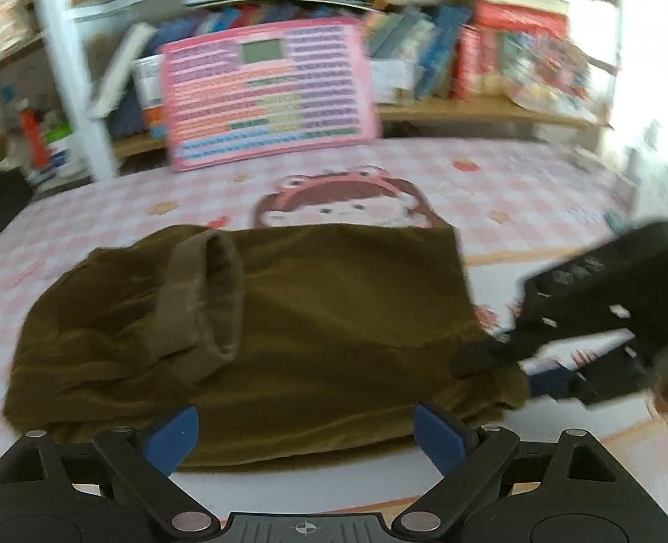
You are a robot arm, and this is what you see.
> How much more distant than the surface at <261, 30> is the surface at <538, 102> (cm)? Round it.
10 cm
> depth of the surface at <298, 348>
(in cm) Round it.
24 cm
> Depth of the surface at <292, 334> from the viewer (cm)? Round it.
25 cm
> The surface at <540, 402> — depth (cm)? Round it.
23 cm
